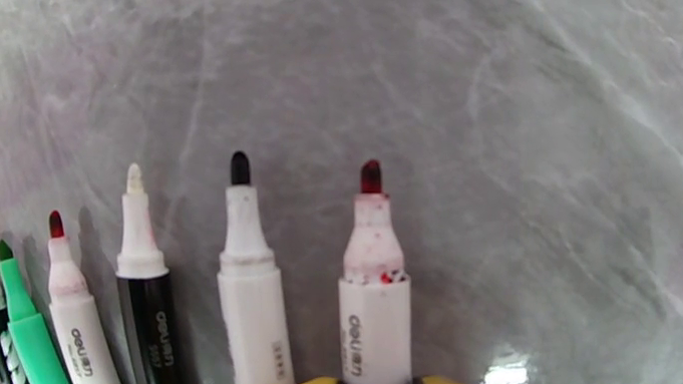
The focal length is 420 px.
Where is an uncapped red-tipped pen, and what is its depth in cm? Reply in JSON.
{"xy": [374, 301], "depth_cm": 8.2}
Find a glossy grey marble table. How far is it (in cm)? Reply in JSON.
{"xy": [511, 69], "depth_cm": 9.7}
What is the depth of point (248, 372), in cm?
8.5
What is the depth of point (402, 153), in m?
0.097
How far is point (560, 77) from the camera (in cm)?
9.7
